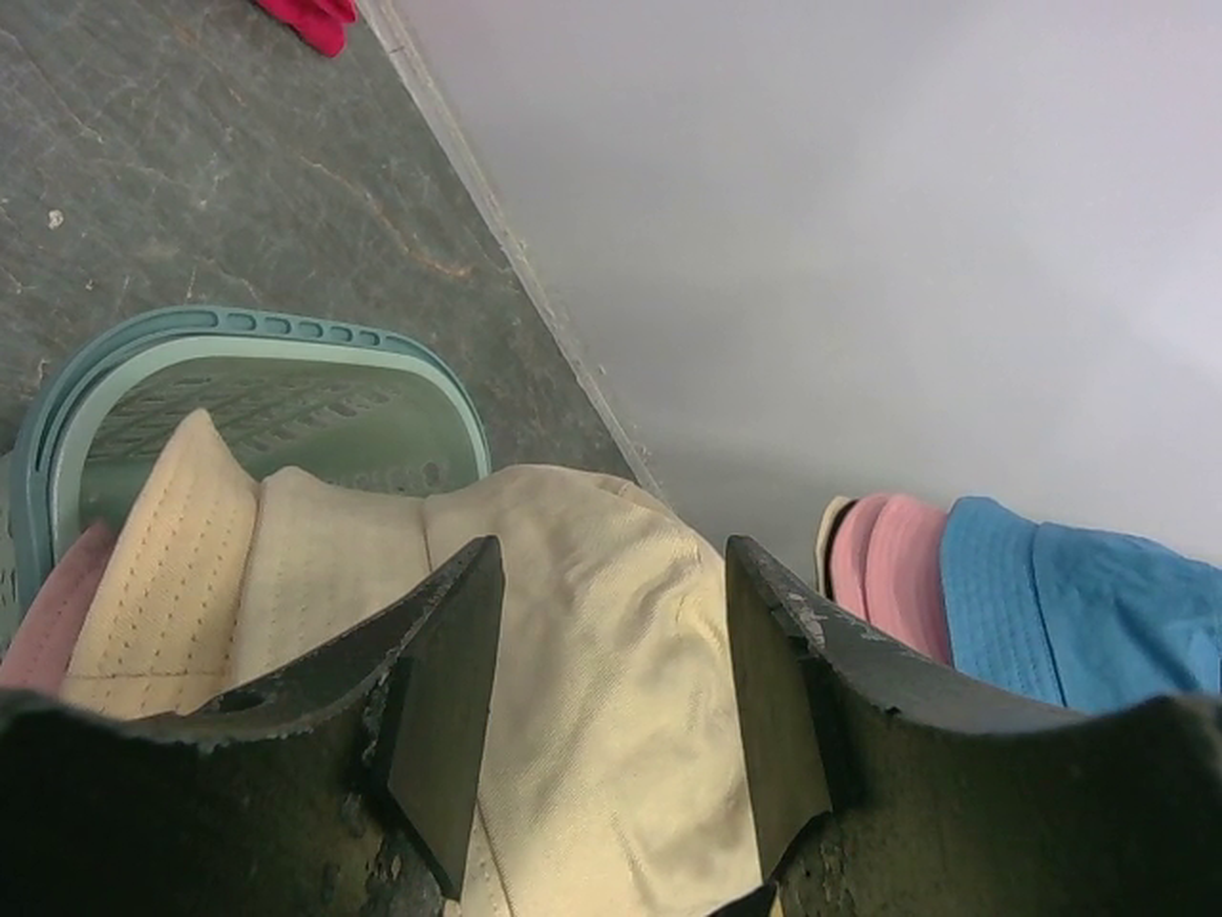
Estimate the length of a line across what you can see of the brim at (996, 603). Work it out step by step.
Real size ≈ 5.2 cm
Endpoints: (946, 612), (1037, 597)
Size in pixels = √((1037 - 946)² + (612 - 597)²) = 92 px
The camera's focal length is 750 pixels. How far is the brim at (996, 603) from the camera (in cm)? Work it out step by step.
Distance = focal length · real size / size in pixels = 750 · 5.2 / 92 = 42.4 cm
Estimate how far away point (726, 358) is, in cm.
74.0
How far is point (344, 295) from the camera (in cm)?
53.0
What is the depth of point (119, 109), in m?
0.408
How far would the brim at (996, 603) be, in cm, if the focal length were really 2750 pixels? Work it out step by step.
Distance = focal length · real size / size in pixels = 2750 · 5.2 / 92 = 155.4 cm
